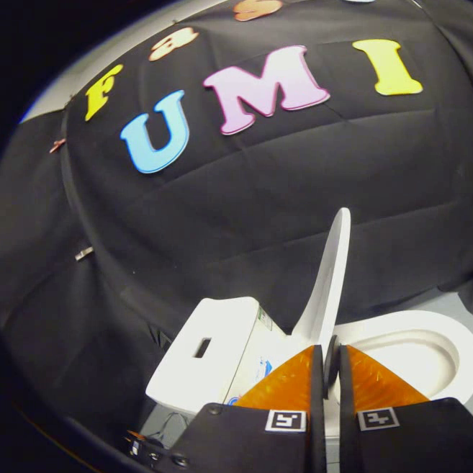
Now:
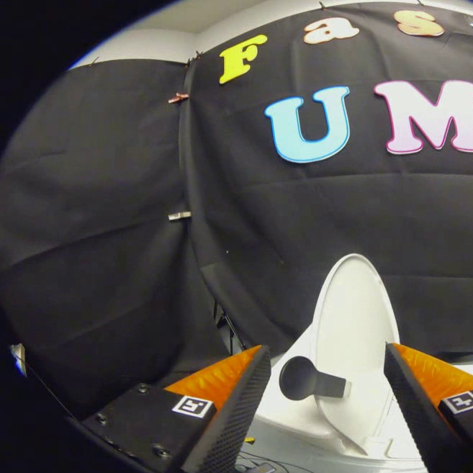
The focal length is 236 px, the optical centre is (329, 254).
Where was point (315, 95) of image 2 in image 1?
[156, 106]
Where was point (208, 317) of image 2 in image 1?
[146, 338]
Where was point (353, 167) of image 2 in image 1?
[200, 159]
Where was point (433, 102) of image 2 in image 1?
[258, 75]
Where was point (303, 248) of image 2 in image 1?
[185, 247]
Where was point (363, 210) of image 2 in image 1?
[218, 196]
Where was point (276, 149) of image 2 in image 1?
[135, 166]
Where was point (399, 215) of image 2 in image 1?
[250, 190]
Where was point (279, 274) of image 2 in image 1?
[179, 278]
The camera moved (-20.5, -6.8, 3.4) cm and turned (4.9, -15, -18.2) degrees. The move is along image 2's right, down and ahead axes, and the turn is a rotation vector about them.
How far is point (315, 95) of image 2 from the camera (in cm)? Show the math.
In image 1: (156, 106)
Lens distortion: too large to triangulate
Estimated depth ≈ 62.6 cm
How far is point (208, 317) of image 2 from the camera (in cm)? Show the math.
In image 1: (146, 338)
Lens distortion: too large to triangulate
Estimated depth ≈ 105.1 cm
